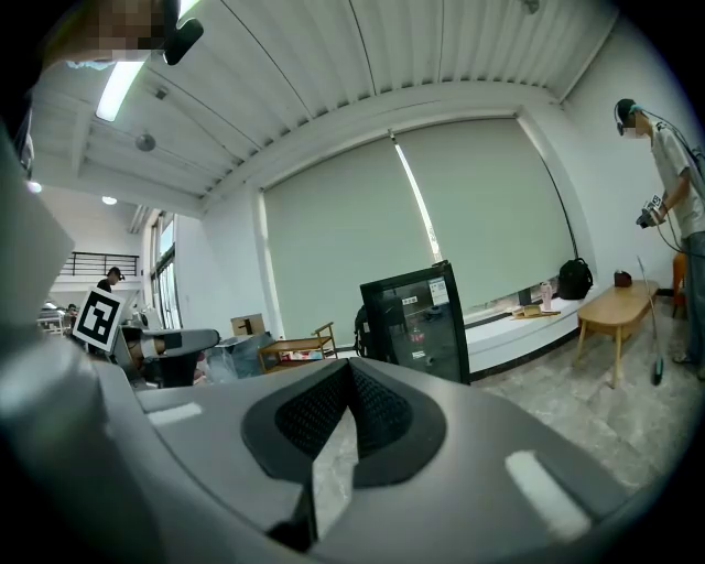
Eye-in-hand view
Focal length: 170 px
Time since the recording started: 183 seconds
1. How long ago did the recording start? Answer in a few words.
183 seconds ago
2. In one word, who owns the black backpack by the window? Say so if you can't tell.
Unknown
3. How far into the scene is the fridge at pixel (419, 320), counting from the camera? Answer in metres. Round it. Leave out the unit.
0.6
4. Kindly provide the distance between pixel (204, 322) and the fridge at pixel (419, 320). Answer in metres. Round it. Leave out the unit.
2.8
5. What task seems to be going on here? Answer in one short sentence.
People seem to be testing or operating hand-held grippers in a room.
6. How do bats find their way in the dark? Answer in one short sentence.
Many bats use echolocation, listening for echoes of their own calls.
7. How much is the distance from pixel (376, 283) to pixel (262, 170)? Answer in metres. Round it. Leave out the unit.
2.0
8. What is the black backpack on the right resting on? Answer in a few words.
The white window ledge
